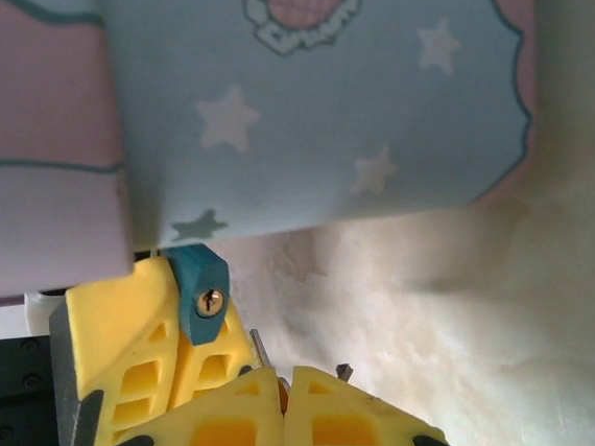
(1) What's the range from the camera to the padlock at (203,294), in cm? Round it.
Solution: Maybe 11 cm.
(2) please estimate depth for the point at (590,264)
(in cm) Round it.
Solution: It's about 7 cm away.
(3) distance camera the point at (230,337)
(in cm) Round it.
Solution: About 12 cm.
